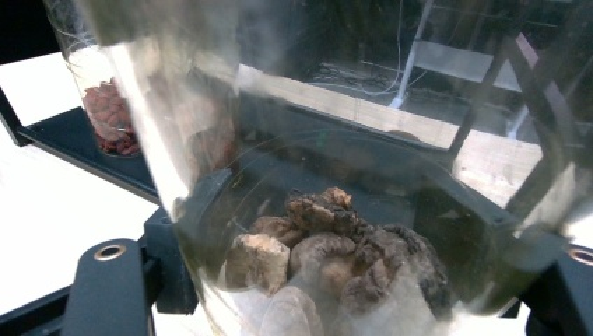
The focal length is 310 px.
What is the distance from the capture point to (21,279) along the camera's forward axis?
189mm

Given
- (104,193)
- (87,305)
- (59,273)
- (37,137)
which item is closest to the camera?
(87,305)

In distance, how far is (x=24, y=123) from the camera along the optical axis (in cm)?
32.0

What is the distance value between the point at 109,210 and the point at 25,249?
0.054 m

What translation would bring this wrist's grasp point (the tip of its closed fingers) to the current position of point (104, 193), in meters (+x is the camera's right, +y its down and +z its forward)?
(-0.168, 0.015, 0.137)

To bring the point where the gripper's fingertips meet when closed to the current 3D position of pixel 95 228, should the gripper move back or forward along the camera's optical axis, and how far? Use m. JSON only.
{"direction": "forward", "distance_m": 0.110}

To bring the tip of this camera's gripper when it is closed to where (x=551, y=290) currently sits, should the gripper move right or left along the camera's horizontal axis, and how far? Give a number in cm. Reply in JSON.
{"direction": "right", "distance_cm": 4.1}

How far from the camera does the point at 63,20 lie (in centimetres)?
20.5

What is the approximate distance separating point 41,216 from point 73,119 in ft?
0.405

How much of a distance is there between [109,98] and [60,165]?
0.092 metres

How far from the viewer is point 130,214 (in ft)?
0.773

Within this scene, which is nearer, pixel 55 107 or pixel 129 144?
pixel 129 144

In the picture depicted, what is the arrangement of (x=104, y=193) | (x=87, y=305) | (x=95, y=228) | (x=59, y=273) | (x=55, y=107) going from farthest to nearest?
(x=55, y=107) > (x=104, y=193) > (x=95, y=228) > (x=59, y=273) > (x=87, y=305)

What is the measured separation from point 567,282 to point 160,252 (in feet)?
0.274

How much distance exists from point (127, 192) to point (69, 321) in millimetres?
232

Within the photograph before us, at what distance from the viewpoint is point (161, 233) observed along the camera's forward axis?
7.1 cm

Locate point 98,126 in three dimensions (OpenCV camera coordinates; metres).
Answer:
(-0.166, -0.034, 0.253)

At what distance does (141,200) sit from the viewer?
0.812 feet

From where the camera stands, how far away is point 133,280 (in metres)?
0.056

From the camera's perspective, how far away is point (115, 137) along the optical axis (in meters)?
0.259

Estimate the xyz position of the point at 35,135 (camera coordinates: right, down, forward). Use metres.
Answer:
(-0.241, -0.030, 0.278)

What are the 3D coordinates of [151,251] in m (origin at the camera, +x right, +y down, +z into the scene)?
(-0.034, 0.020, 0.071)

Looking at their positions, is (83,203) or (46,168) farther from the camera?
(46,168)

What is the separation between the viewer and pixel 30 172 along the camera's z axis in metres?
0.262

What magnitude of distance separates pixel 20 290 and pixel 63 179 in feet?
0.343

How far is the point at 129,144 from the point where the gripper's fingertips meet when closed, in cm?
21.8

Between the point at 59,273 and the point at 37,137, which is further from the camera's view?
the point at 37,137
